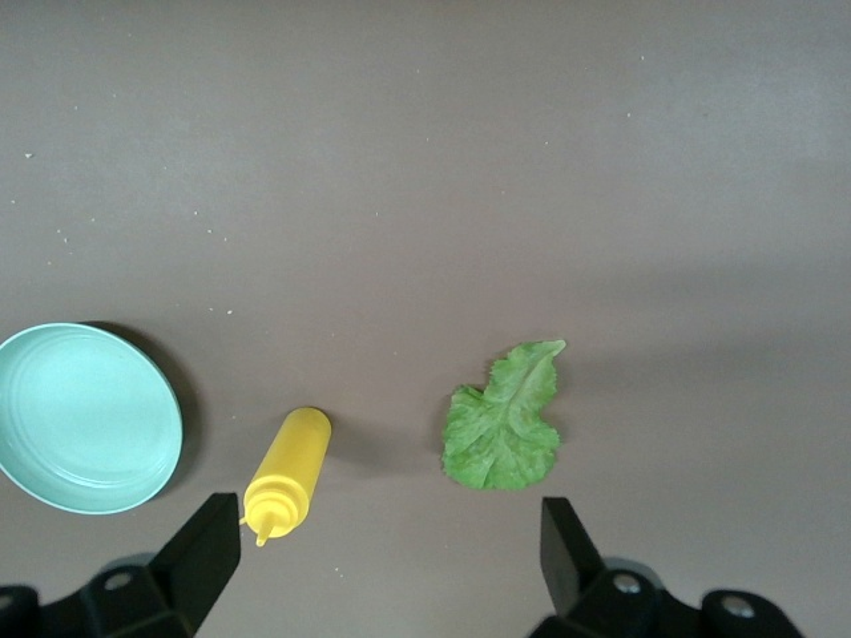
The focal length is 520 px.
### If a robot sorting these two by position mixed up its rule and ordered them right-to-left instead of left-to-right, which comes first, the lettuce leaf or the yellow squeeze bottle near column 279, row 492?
the lettuce leaf

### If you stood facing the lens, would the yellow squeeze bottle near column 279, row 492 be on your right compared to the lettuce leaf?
yes

